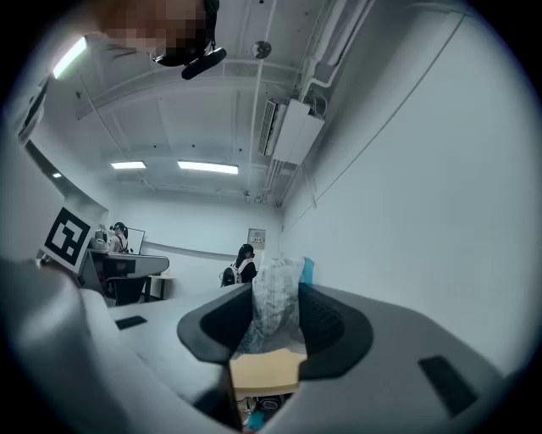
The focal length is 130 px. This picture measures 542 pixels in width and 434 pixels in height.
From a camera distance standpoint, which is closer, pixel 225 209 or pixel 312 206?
pixel 312 206

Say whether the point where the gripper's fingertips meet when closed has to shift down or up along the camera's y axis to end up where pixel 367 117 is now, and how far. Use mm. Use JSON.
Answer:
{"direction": "up", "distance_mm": 1081}

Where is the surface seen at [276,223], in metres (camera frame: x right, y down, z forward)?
(0.107, 0.106, 3.618)

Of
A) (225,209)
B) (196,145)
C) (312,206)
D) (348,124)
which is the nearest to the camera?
(348,124)

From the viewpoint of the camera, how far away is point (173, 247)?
9.386ft

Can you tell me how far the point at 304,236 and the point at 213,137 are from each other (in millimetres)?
2586

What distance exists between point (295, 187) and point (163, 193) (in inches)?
153.63

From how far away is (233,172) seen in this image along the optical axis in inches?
90.96

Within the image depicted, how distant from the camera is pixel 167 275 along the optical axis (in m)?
2.317

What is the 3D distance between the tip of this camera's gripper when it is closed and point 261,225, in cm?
342.1

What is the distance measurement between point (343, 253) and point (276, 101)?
1988mm

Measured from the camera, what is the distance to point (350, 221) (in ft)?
3.725

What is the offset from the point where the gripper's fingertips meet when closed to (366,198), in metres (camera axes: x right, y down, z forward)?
(0.821, -0.235, 0.859)

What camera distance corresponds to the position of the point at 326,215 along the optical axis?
1.566 m

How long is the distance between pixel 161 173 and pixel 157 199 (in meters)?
0.839

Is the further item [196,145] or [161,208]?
[161,208]

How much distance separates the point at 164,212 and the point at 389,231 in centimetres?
458.7

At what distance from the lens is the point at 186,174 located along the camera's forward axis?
9.724 feet

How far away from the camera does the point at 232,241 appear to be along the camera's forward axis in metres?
3.232

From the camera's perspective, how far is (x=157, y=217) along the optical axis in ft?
9.743

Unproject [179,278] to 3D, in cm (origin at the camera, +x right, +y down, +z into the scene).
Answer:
(-239.9, 150.7, 269.1)

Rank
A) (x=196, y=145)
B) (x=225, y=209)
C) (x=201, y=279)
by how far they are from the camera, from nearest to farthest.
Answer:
(x=196, y=145) → (x=201, y=279) → (x=225, y=209)

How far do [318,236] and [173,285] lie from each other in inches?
141.73

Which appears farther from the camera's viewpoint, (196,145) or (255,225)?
(255,225)

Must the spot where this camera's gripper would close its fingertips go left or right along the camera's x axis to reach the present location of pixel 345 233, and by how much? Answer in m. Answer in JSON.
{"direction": "right", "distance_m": 0.734}

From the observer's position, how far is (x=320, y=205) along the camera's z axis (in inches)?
68.16

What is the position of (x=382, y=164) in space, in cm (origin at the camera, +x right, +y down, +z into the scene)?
(87.9, -44.0, 79.7)
